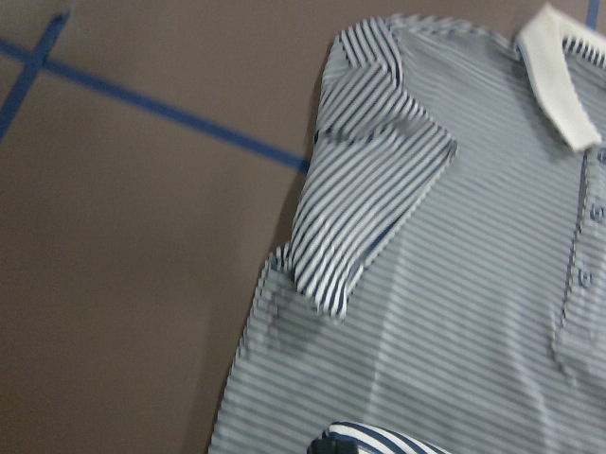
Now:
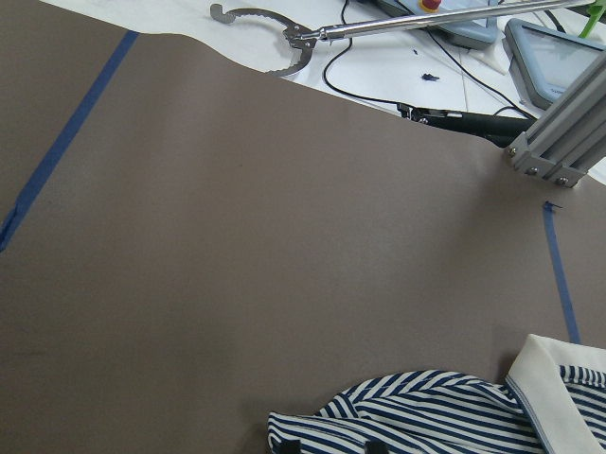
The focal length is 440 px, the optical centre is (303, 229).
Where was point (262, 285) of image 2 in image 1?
out of view
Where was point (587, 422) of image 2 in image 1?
[572, 79]
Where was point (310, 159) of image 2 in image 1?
out of view
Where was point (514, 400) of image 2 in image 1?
[516, 50]
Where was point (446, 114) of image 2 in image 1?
out of view
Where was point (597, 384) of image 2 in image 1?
[596, 56]
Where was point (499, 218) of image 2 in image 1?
out of view
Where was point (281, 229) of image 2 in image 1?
out of view
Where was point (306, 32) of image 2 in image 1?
out of view
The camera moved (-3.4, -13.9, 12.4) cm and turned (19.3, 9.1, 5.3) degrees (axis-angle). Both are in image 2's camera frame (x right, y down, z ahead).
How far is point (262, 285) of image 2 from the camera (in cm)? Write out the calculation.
Same point in image 1: out of view, so can't triangulate
Estimated depth ~ 28.9 cm
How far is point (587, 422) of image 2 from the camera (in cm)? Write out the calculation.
Same point in image 1: (572, 79)
Lens distortion: small
With the camera's turn undone = (572, 79) rotated by (-19.3, -9.1, -5.3) degrees = (465, 220)
Parallax in y = 220 - 422 = -202 px
Pixels from centre = 220 - 229 = -9 px
Depth = (focal length * move down - pixels from centre * move ahead) / parallax = (440 * (-13.9) - (-9) * 12.4) / (-202) = (-6116 - (-111.6)) / (-202) = -6004.4 / (-202) = 29.7 cm
